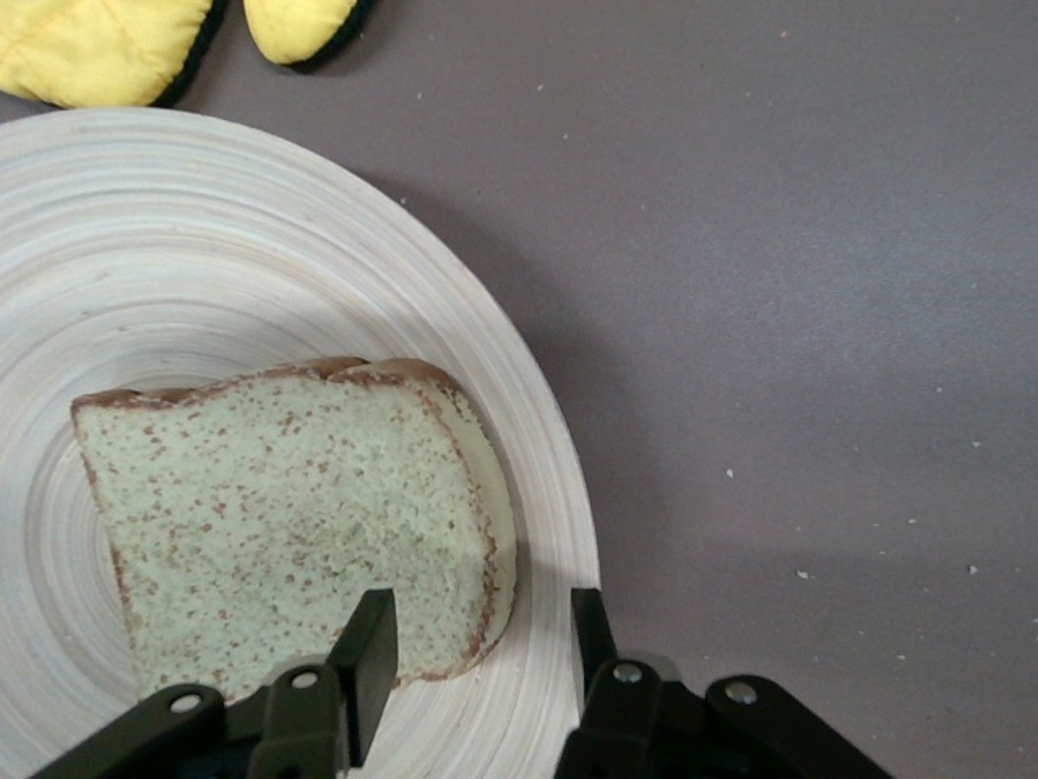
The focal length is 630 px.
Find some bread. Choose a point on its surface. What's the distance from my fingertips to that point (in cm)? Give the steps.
Where the fingertips would meet: pixel (481, 620), depth ≈ 16.4 cm
Bread: pixel (265, 495), depth ≈ 18.9 cm
Forward = object depth - fingertip depth = 18.9 - 16.4 = 2.5 cm
Right of the fingertips ≈ -6.7 cm
Down from the fingertips ≈ -2.8 cm
Distance = √(forward² + right² + down²) = √(2.5² + (-6.7)² + (-2.8)²) = 7.7 cm
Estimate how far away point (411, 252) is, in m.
0.184
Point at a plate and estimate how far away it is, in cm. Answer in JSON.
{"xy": [182, 250], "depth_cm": 20.3}
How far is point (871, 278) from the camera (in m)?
0.207
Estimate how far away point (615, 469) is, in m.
0.220
